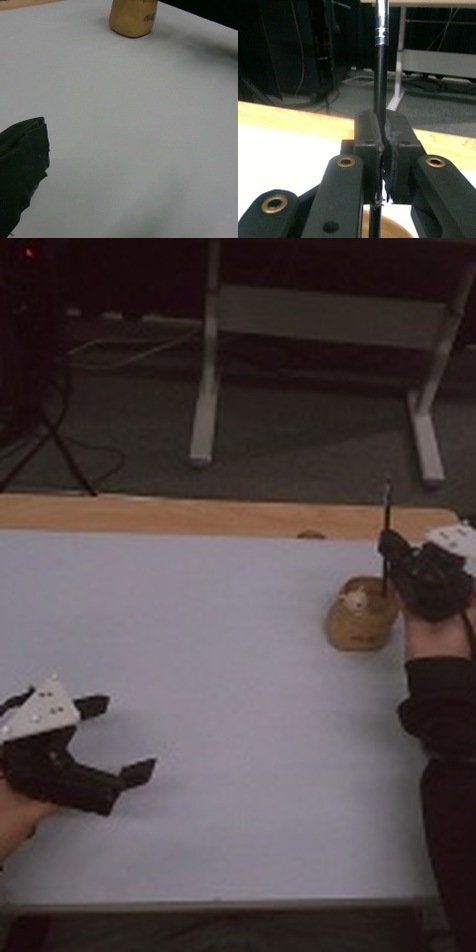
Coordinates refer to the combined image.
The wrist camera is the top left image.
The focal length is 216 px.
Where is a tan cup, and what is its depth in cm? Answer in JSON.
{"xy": [133, 18], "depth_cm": 34.3}
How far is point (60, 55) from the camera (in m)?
0.29
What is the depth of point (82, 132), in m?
0.20
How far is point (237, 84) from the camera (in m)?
0.31
